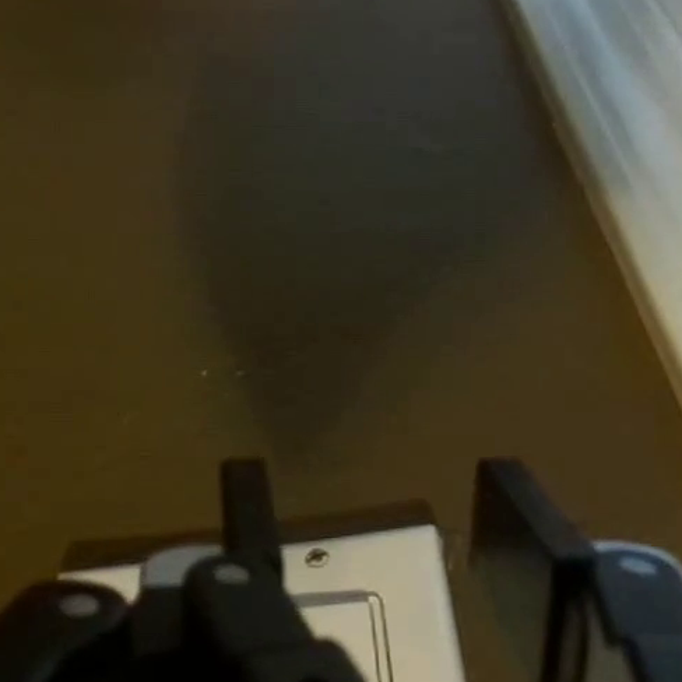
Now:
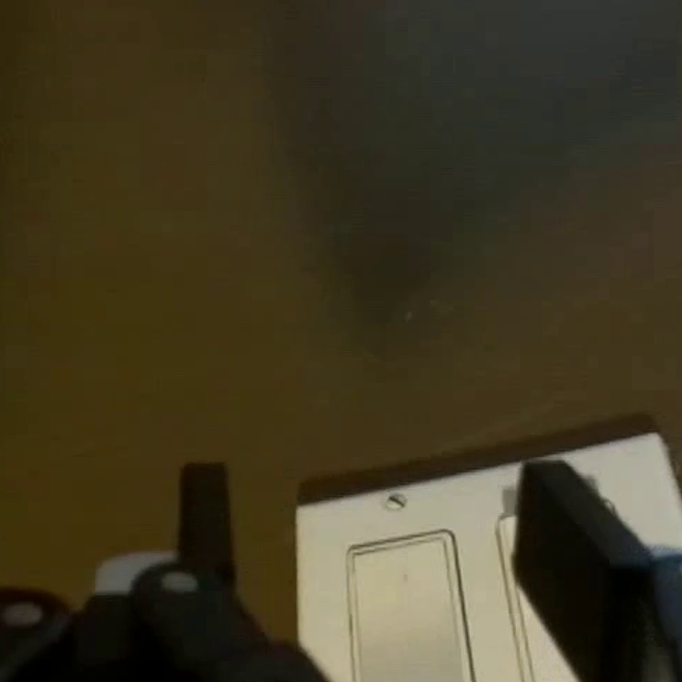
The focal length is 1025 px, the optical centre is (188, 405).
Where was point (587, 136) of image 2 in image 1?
[401, 206]
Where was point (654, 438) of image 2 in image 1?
[430, 529]
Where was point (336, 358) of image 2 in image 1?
[124, 410]
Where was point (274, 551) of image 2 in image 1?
hidden
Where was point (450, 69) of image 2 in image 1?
[278, 121]
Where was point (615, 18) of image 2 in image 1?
[440, 92]
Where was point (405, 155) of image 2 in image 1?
[222, 204]
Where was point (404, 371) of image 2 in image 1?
[192, 431]
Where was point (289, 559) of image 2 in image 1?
hidden
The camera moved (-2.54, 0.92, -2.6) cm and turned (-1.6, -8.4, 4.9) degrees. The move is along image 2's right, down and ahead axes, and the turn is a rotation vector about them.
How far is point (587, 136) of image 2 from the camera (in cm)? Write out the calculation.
Match in image 1: (401, 206)
Lens distortion: small
Without the rotation = (401, 206) rotated by (1.6, 8.4, -4.9) degrees = (545, 142)
Parallax in x = 545 - 587 = -42 px
Pixels from centre = 545 - 188 = 357 px
Depth = (focal length · move right - pixels from centre · move ahead) / parallax = (1025 · (-2.54) - 357 · (-2.6)) / (-42) = (-2603.5 - (-928.2)) / (-42) = -1675.3 / (-42) = 39.9 cm
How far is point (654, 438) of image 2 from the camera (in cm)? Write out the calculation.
Match in image 1: (430, 529)
Lens distortion: small
Without the rotation = (430, 529) rotated by (1.6, 8.4, -4.9) degrees = (604, 477)
Parallax in x = 604 - 654 = -50 px
Pixels from centre = 604 - 188 = 416 px
Depth = (focal length · move right - pixels from centre · move ahead) / parallax = (1025 · (-2.54) - 416 · (-2.6)) / (-50) = (-2603.5 - (-1081.6)) / (-50) = -1521.9 / (-50) = 30.4 cm
